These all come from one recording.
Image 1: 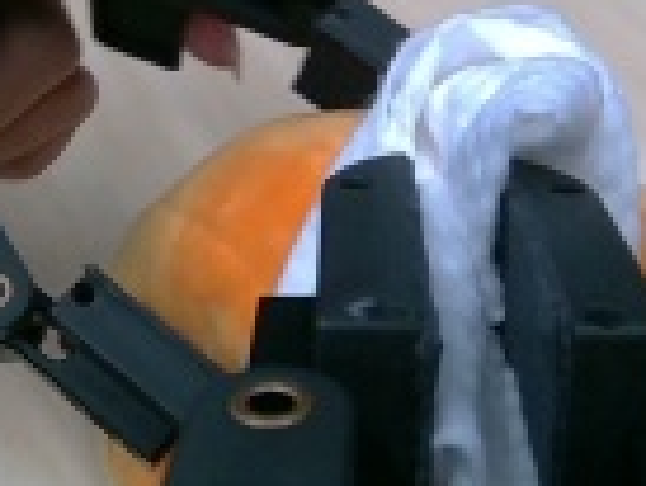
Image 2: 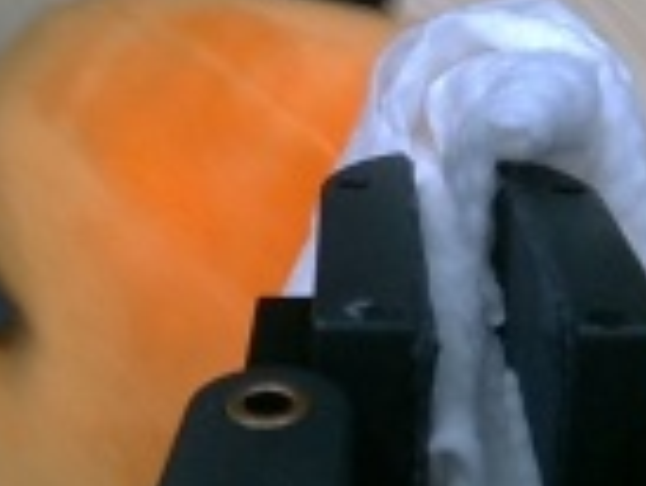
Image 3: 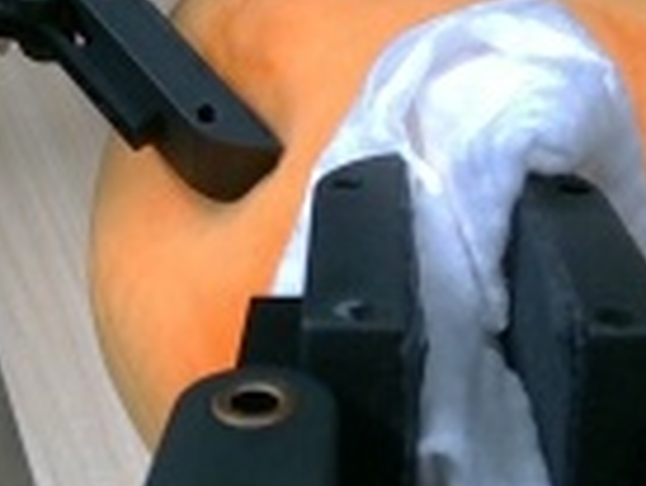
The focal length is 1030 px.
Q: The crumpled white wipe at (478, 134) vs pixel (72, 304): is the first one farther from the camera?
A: no
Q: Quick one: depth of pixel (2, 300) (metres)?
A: 0.293 meters
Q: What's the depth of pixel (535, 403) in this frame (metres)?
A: 0.085 meters
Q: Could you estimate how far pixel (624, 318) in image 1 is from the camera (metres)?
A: 0.072 meters
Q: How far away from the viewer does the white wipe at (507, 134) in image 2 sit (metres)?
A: 0.094 meters
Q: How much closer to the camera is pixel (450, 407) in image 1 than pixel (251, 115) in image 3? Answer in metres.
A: 0.070 meters
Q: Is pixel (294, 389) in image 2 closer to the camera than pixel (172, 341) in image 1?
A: yes
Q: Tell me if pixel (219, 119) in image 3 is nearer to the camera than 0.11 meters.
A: no
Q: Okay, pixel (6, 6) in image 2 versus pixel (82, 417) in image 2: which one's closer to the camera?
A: pixel (82, 417) in image 2
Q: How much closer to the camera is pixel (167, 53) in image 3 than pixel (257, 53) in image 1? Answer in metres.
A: 0.163 meters
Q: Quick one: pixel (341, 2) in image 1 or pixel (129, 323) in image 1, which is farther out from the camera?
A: pixel (341, 2) in image 1
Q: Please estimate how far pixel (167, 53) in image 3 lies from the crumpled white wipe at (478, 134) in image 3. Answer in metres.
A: 0.077 meters
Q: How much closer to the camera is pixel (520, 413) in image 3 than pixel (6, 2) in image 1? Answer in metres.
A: 0.089 meters
